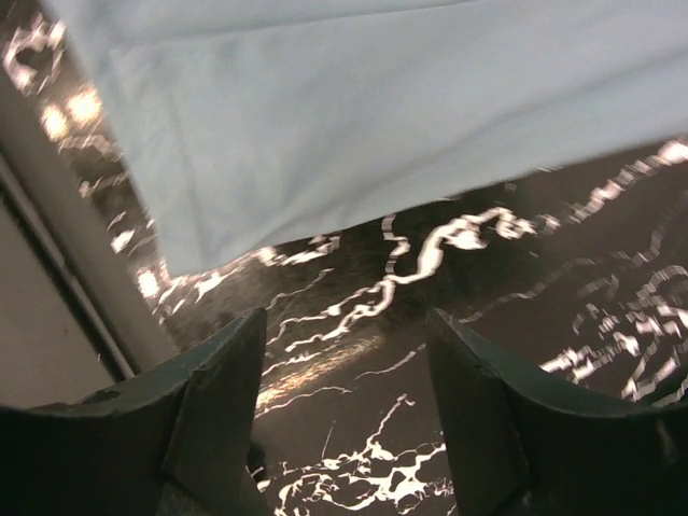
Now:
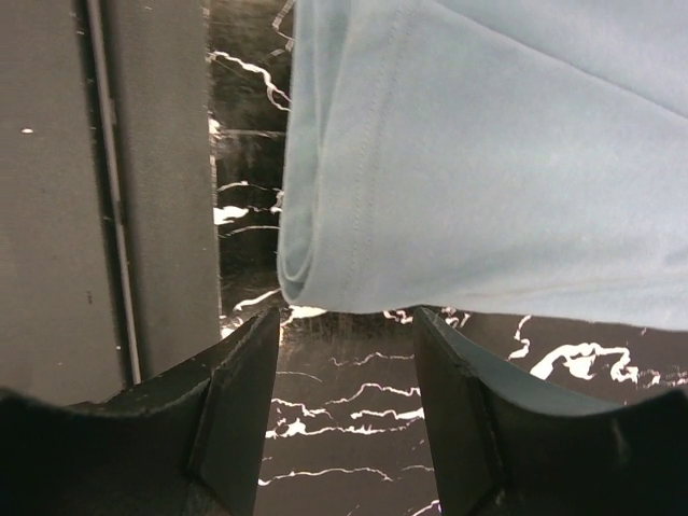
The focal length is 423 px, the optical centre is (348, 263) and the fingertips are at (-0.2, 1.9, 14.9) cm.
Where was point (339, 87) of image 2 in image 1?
[137, 125]
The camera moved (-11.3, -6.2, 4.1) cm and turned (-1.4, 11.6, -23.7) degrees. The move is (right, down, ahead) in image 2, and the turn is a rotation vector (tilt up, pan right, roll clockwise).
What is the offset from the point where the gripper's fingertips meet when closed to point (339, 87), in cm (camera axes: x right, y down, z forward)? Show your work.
In image 1: (137, 125)
Lens distortion: small
With the camera's turn undone = (137, 125) rotated by (1.4, -11.6, 23.7) degrees = (106, -5)
Disparity in x = 106 − 339 = -233 px
Pixels from centre = 106 − 348 = -242 px
Depth = (focal length × move right − pixels from centre × move ahead) ÷ disparity = (423 × (-11.3) − (-242) × 4.1) ÷ (-233) = (-4779.9 − (-992.2)) ÷ (-233) = -3787.7 ÷ (-233) = 16.3 cm
Right of the camera = (x − centre x) × depth ÷ focal length = (339 − 348) × 16.3 ÷ 423 = -0.3 cm
Down from the camera = (y − centre y) × depth ÷ focal length = (87 − 263) × 16.3 ÷ 423 = -6.8 cm
From the fingertips = (right, down, depth) − fingertips = (-0.3, -6.8, 16.3) − (-0.2, 1.9, 14.9) = (-0.1, -8.7, 1.4) cm
Between the fingers? no
